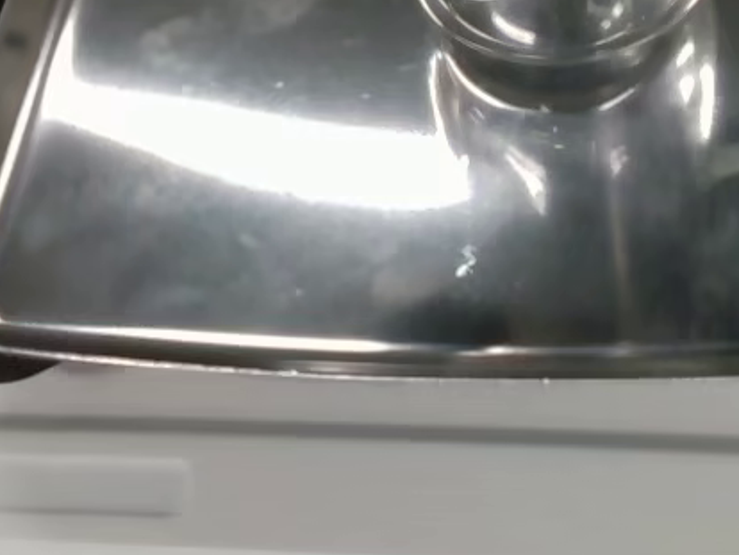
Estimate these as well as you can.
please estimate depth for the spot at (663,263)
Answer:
around 15.0 cm
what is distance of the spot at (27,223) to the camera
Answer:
around 17.4 cm
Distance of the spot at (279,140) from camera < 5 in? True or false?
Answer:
false
